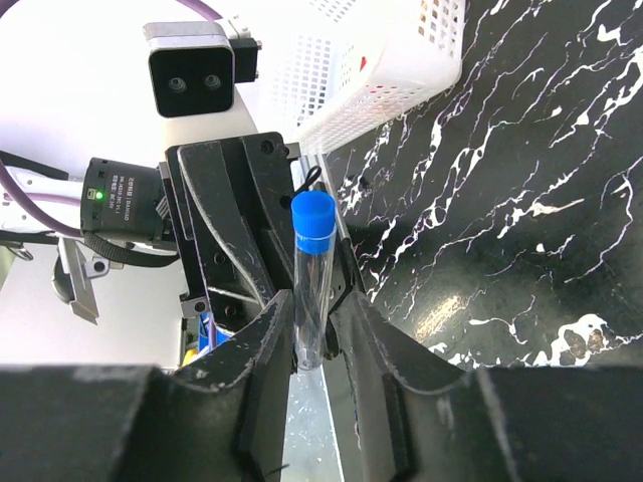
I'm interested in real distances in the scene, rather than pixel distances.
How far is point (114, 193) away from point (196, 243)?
9.5cm

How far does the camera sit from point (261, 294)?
0.569 ft

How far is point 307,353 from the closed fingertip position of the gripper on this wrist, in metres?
0.026

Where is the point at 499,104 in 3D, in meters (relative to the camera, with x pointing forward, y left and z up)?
(0.302, -0.135, 0.109)

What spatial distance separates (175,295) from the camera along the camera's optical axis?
2370 mm

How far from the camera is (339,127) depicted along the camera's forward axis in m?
0.418

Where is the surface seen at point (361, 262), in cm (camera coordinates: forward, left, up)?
(46.5, -4.2, -2.0)

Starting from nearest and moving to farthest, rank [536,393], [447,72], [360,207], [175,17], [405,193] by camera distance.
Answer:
[536,393] → [447,72] → [405,193] → [360,207] → [175,17]

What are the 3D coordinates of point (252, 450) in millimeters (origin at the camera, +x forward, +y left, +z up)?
(64, 12, -34)

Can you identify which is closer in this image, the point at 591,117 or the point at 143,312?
the point at 591,117

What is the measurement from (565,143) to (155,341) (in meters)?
2.377

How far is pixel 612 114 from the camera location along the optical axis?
0.735 feet

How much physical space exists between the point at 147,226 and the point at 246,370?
22.1 centimetres

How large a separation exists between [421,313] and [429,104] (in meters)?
0.202

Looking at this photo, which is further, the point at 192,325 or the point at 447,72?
the point at 192,325

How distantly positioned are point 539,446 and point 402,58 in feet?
1.000

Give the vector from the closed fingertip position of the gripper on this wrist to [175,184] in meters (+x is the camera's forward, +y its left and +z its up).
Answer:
(0.052, 0.075, 0.051)

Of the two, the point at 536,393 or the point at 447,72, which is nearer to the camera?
the point at 536,393

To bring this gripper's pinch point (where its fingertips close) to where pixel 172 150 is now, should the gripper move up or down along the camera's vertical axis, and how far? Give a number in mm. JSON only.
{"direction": "up", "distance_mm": 68}

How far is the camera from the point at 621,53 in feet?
0.736

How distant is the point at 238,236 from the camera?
18.6 cm

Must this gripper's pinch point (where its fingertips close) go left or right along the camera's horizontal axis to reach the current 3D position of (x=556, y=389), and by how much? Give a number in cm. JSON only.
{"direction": "right", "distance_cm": 2.1}

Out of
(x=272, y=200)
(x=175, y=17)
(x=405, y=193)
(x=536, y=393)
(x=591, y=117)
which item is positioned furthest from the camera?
(x=175, y=17)

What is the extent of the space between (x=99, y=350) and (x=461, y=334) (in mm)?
2263

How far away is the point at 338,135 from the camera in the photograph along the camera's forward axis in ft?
1.523

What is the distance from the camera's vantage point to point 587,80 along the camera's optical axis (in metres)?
0.240

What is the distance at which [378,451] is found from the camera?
0.070 m
